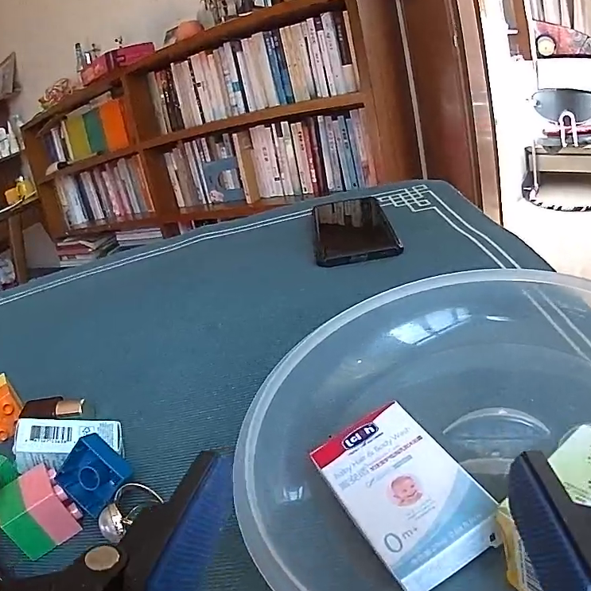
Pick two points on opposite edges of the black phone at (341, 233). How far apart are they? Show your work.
Actual size ≈ 7.5 cm
Edge pixels: (314, 238), (391, 224)
Size in pixels = √((391 - 314)² + (238 - 224)²) = 78 px
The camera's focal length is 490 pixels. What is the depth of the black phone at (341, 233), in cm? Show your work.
Distance from the camera = focal length · actual size / size in pixels = 490 · 7.5 / 78 = 47.1 cm
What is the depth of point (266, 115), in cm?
113.7
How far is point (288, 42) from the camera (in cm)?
105.0
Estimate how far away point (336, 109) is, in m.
1.104
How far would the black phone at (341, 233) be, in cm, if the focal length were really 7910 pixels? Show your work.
Distance from the camera = focal length · actual size / size in pixels = 7910 · 7.5 / 78 = 760.6 cm
